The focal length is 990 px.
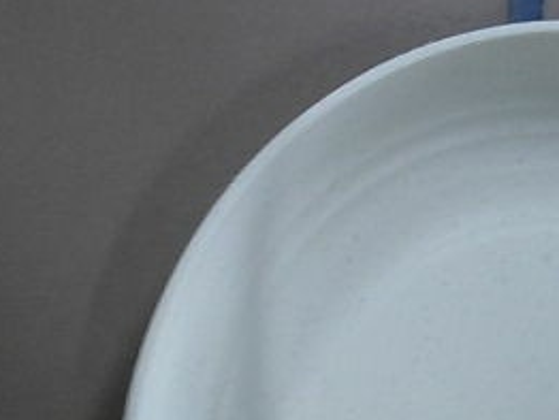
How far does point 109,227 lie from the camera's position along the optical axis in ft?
0.76

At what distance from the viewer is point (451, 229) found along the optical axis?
0.770ft

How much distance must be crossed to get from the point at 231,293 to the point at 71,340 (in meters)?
0.04

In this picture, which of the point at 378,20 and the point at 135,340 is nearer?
the point at 135,340

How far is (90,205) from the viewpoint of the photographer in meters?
0.23

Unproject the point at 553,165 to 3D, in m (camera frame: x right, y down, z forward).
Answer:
(0.066, -0.011, 0.240)

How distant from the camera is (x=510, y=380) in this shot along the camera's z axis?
0.23 meters

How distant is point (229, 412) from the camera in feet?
0.69

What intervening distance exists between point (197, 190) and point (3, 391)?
0.208 ft

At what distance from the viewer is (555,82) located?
232mm

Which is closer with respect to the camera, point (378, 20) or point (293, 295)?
point (293, 295)

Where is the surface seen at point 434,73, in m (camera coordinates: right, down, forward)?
(0.034, -0.030, 0.221)

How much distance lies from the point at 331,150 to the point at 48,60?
0.237ft

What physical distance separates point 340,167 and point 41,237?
0.07m

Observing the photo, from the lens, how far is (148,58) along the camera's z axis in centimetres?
24.1

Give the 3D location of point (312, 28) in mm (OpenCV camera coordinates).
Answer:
(8, -44, 247)

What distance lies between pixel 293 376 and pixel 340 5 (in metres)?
0.09

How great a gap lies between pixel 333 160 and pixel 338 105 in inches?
0.52

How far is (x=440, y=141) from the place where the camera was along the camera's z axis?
0.23 meters

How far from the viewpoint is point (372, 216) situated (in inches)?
9.02
